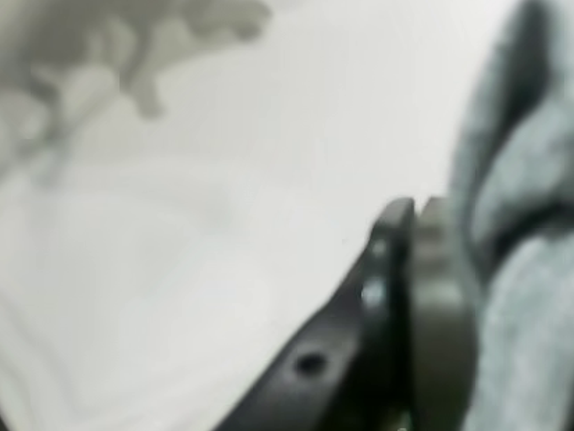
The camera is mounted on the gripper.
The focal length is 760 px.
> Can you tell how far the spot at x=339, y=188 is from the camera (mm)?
Somewhere near 389 millimetres.
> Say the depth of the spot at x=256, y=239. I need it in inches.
Roughly 15.6 inches.
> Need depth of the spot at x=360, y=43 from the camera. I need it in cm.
Maybe 42.9 centimetres.
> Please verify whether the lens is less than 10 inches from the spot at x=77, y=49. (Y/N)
N
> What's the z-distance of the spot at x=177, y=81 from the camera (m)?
Roughly 0.479 metres.
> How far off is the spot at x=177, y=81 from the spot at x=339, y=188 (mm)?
Somewhere around 140 millimetres.
